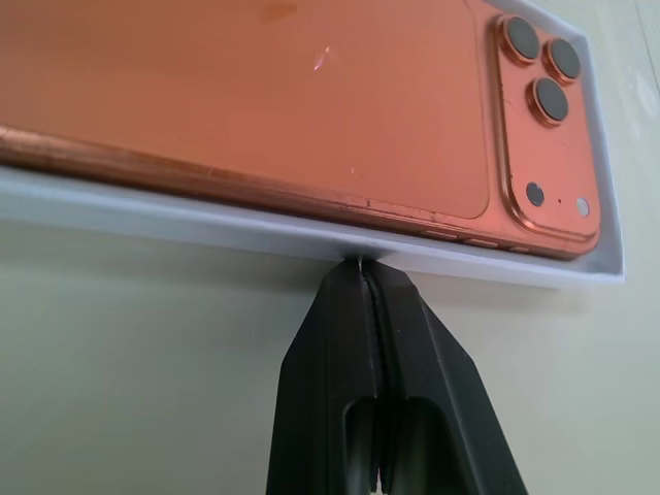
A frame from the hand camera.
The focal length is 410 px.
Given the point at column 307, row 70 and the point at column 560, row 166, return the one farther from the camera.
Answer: The point at column 560, row 166
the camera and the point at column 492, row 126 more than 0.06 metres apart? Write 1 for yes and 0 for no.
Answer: 1
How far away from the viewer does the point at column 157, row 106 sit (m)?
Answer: Around 0.070 metres
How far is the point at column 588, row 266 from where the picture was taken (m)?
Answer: Around 0.130 metres
